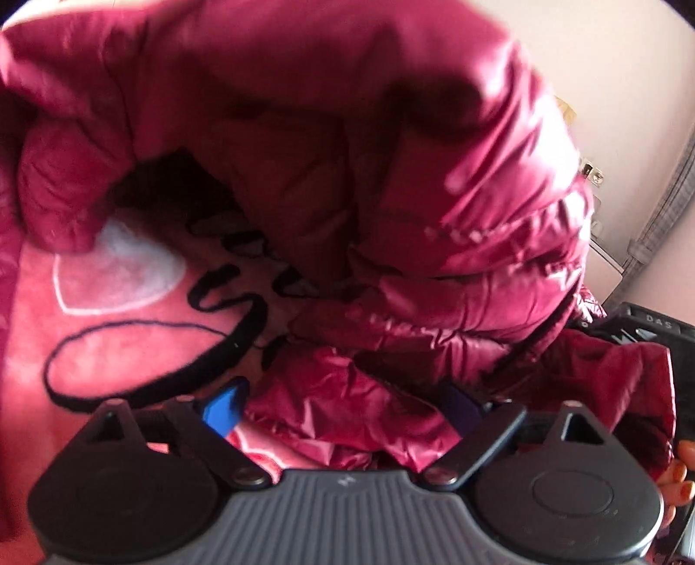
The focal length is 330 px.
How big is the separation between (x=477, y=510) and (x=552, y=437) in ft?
0.118

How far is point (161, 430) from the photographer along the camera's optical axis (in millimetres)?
81

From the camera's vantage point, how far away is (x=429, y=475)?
0.061 meters

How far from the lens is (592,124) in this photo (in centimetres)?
113.1

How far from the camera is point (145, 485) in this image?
0.050 meters

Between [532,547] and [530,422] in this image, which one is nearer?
[532,547]

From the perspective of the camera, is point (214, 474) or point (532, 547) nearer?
point (532, 547)

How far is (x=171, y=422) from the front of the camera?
0.257 ft

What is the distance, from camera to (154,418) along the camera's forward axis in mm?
82

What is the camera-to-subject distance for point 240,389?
125 millimetres

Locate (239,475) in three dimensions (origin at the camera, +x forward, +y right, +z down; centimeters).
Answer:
(6.0, -2.3, 3.6)

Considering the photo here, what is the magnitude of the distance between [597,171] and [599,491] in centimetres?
190.4

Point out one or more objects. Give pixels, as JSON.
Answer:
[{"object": "pink blanket", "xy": [130, 304]}]

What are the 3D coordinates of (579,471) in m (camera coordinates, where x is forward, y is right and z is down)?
(0.051, 0.051, 0.037)

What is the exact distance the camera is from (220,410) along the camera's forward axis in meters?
0.109

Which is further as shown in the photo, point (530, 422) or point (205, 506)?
point (530, 422)

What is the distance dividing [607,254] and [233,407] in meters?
1.590

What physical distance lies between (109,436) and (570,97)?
6.385 feet
